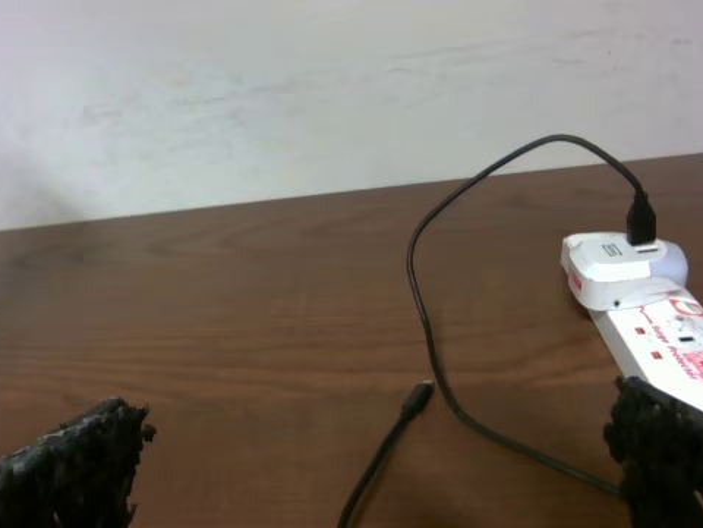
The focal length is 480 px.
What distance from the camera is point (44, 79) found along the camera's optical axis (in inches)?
22.81

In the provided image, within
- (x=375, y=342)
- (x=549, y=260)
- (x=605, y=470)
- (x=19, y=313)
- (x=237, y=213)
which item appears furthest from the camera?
(x=237, y=213)

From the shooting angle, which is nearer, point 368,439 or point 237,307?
point 368,439

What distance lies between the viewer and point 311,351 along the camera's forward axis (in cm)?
37.0

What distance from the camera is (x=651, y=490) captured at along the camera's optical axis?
0.272 feet

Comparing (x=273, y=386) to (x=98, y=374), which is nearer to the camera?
(x=273, y=386)

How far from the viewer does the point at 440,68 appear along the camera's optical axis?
0.533 metres

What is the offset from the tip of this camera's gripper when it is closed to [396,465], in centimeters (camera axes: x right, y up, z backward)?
(2.4, -8.2, -17.9)

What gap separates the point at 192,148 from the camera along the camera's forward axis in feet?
1.999

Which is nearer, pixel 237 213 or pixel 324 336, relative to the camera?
pixel 324 336

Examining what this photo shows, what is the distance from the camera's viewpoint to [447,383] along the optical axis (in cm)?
31.9

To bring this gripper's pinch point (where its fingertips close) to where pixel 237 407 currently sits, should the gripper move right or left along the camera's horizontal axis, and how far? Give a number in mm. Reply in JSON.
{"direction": "left", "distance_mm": 81}

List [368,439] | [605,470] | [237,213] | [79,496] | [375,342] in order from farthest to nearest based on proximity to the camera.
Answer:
[237,213] > [375,342] > [368,439] > [605,470] > [79,496]

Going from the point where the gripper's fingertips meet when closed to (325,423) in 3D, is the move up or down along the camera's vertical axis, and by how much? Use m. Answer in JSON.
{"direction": "down", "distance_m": 0.069}

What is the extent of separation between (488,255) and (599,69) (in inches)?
10.54

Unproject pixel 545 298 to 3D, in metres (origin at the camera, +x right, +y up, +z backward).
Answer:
(0.155, -0.027, -0.376)

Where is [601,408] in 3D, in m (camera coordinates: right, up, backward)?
(0.150, -0.087, -0.281)

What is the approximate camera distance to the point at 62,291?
1.699ft

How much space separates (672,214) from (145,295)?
1.711ft

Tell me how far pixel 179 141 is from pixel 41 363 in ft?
1.024

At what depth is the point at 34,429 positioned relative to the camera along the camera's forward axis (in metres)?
0.347

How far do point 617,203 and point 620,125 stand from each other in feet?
0.414

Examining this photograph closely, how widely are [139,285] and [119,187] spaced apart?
215mm

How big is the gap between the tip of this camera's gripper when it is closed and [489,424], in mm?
218

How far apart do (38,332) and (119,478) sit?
44.9 centimetres

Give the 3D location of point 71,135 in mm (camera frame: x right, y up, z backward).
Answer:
(-362, 166, -616)

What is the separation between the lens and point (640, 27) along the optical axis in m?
0.494
